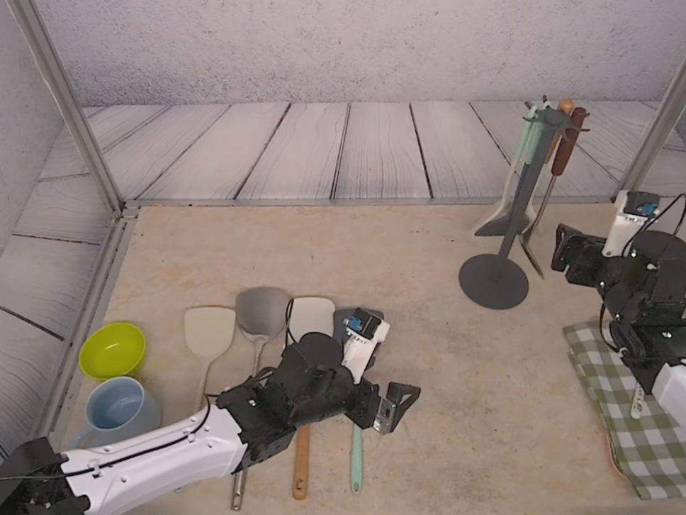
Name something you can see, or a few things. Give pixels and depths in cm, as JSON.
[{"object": "lime green bowl", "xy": [113, 350], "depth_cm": 97.8}]
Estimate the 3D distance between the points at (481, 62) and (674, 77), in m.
0.38
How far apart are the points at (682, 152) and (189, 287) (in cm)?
102.2
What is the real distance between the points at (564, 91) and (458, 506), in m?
0.79
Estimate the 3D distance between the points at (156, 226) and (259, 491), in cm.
63.4
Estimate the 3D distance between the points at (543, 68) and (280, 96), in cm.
51.3
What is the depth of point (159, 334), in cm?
101.3
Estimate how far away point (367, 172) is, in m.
1.21
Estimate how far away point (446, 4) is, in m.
0.94
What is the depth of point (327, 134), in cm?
113.6
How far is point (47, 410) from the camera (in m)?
0.97
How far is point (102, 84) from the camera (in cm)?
104.3
